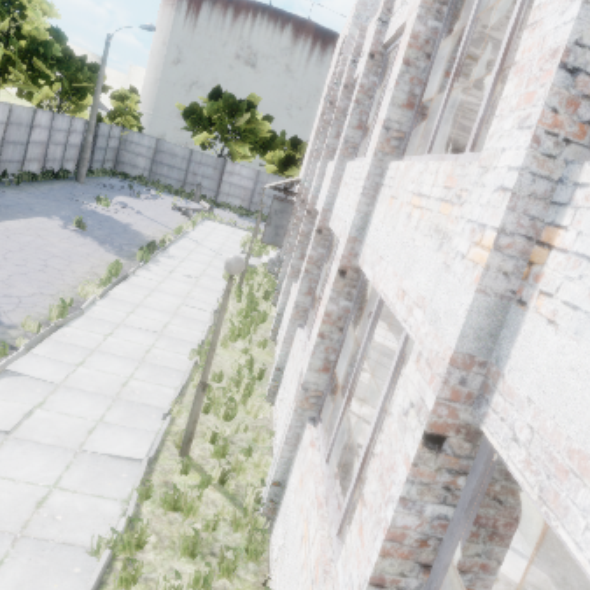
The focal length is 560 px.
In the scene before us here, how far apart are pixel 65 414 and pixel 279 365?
4273mm

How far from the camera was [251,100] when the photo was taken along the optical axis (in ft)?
166

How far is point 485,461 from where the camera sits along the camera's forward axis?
270 centimetres

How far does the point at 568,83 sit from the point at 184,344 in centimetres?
1288

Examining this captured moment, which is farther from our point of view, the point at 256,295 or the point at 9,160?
the point at 9,160

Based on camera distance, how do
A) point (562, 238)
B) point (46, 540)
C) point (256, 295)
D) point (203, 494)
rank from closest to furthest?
point (562, 238) < point (46, 540) < point (203, 494) < point (256, 295)

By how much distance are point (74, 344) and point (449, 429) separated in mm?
11310

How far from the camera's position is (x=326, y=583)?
14.8 ft

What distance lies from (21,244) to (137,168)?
31.9 metres

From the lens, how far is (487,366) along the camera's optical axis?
106 inches

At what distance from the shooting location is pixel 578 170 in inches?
92.4

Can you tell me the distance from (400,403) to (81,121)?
40.5 m

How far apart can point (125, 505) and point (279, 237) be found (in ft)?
64.1

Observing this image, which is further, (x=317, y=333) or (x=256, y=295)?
(x=256, y=295)

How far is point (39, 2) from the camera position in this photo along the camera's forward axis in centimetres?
3218

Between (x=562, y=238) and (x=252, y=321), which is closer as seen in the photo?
(x=562, y=238)

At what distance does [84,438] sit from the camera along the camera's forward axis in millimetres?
9200

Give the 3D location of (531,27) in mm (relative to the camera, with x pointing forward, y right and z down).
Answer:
(2816, 1228, -1379)

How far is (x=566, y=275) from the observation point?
2.22 metres

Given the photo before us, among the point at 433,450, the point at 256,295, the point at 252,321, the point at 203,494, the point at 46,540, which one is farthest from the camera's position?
the point at 256,295

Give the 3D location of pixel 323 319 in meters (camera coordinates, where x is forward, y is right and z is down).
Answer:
(7.29, 0.40, 0.33)

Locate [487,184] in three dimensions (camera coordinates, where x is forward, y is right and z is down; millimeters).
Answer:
(2821, 1004, -567)

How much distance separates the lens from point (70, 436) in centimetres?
915
